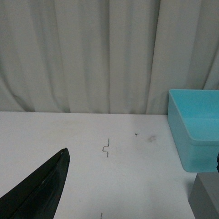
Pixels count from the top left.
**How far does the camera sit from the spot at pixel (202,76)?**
51.7 cm

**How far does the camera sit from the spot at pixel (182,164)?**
40.5 cm

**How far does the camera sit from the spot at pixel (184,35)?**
44.3 cm

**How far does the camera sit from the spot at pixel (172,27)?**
43.1 cm

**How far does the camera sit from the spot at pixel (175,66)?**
49.2 cm

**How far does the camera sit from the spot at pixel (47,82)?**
56.1 cm

